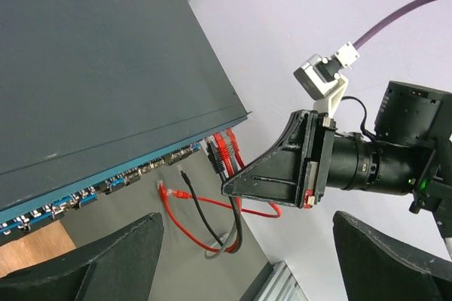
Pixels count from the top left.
Input: Relative to the gripper, how far over to the left or right is the wooden board @ (49, 242), in cm?
Output: Looks like 27.2 centimeters to the left.
Input: From the tips of the fingers, how far forward along the approach axis is the wooden board @ (49, 242), in cm?
Output: The wooden board @ (49, 242) is 11.0 centimeters ahead.
